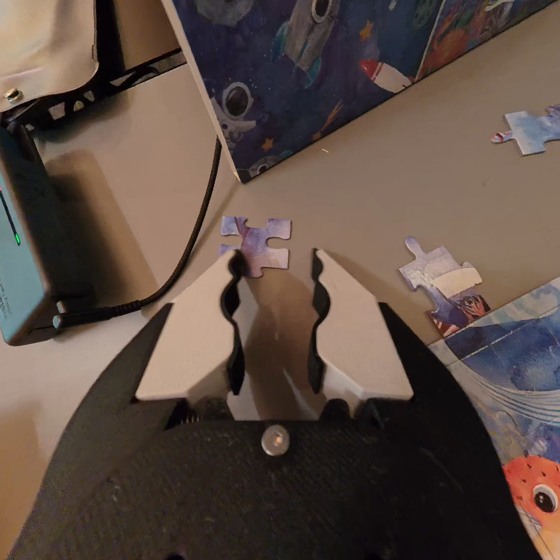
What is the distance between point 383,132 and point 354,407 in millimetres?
184

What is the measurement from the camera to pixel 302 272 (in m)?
0.151

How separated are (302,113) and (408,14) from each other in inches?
2.91

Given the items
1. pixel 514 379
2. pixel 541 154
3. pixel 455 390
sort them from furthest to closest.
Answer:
pixel 541 154
pixel 514 379
pixel 455 390

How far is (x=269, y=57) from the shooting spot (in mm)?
111

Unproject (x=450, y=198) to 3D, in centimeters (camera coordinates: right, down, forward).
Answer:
(11.3, -5.4, 15.7)

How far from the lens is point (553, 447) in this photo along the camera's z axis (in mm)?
124

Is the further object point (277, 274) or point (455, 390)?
point (277, 274)

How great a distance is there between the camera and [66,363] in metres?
0.144

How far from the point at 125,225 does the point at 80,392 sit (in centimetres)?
10.8

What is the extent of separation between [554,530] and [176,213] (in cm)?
27.2

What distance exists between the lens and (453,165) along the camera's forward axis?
0.530 feet

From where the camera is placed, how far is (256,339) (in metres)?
0.143

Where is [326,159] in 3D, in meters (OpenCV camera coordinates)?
(0.033, -0.085, 0.167)

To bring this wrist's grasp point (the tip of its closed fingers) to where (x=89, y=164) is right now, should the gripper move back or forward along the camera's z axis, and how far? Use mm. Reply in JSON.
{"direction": "forward", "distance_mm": 21}

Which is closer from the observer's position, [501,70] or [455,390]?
[455,390]

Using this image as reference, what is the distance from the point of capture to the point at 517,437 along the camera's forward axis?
12.6cm

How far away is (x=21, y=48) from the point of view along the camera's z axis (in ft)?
0.564

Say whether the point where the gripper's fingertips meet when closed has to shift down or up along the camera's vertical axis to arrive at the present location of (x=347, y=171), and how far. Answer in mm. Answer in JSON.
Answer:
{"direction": "up", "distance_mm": 62}

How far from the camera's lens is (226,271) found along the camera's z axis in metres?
0.114

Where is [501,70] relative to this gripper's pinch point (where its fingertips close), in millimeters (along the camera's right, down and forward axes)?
(165, -142, 23)

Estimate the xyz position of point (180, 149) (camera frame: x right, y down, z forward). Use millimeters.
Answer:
(-73, -96, 173)

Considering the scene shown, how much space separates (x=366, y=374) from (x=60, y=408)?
0.177m

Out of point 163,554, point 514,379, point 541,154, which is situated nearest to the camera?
point 163,554

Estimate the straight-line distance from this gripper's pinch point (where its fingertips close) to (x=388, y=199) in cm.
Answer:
8.4

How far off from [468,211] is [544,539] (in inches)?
6.98
